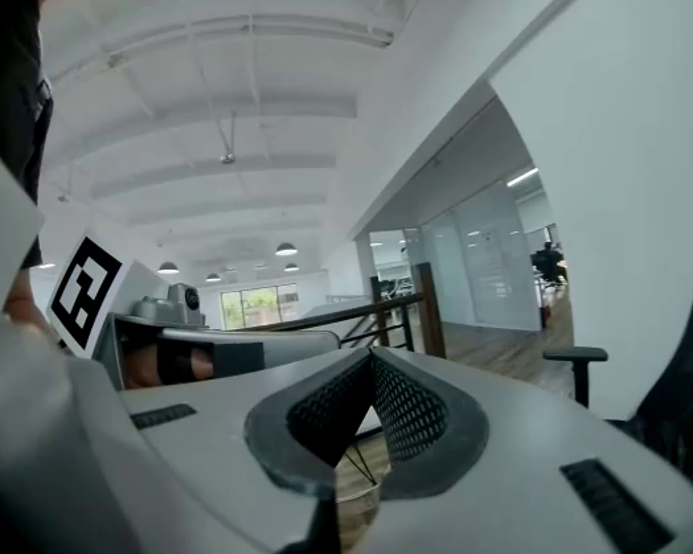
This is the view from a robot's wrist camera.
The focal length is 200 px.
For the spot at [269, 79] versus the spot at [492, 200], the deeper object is the spot at [492, 200].
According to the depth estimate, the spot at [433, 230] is 4.18 m from the camera.
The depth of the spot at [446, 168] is 2.86 m.
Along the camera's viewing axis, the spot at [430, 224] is 4.22 m out.
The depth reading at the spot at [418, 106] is 1.13 m.
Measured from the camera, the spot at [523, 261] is 2.27 m away.
